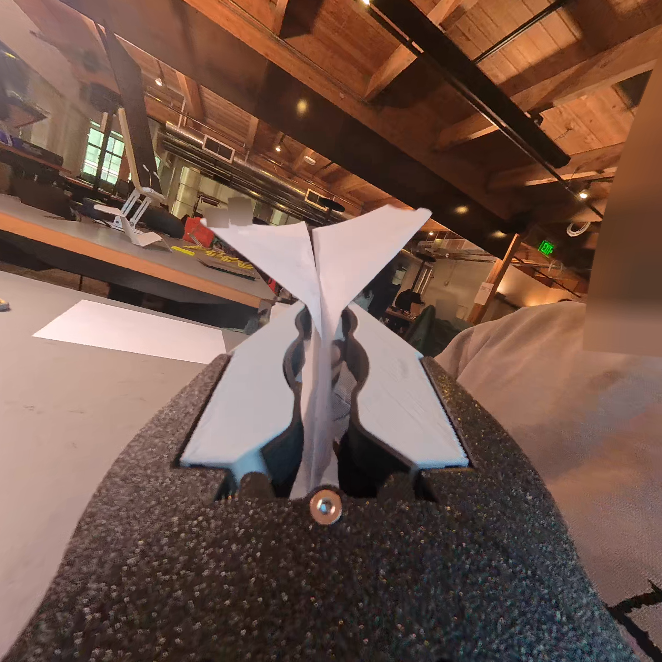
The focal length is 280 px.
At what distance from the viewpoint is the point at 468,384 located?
0.36 m

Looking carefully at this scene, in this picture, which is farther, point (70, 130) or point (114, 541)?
point (70, 130)

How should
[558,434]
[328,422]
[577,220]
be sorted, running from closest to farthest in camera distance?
[328,422] < [558,434] < [577,220]

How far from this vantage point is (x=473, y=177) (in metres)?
4.48

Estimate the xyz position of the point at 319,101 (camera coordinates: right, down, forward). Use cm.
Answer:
(-15.0, -290.2, 350.8)

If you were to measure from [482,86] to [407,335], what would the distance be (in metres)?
2.60

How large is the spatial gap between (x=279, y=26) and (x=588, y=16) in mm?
2774

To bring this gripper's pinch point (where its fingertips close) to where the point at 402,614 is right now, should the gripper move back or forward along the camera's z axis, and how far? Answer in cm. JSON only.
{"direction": "back", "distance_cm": 11.2}

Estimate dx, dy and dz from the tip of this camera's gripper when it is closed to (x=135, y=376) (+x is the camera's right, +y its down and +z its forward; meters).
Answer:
(-0.284, 0.081, 0.250)

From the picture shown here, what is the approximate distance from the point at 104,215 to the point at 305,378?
4.347 feet

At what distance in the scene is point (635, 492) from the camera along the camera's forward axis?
20.3 cm

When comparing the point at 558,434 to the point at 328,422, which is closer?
the point at 328,422

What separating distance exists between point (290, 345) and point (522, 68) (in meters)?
4.11

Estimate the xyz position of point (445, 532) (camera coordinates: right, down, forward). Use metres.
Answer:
(0.020, 0.035, 0.049)

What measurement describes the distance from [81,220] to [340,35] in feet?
12.67

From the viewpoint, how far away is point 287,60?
3267mm

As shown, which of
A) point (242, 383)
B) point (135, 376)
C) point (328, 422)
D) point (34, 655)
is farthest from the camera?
point (135, 376)

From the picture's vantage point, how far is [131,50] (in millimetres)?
4753

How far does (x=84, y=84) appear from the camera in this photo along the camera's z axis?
4.50 m

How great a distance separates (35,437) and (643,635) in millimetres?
479

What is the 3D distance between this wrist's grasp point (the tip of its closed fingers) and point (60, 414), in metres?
0.33

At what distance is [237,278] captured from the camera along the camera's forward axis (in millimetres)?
964

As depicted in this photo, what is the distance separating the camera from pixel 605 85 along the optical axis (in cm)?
227.4

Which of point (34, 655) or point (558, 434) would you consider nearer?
point (34, 655)

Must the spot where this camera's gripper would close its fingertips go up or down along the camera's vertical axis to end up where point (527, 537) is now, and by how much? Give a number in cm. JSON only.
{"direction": "down", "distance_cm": 5.3}

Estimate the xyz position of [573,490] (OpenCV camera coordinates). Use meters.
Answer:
(0.198, 0.130, 0.226)

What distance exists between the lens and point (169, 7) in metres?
2.86
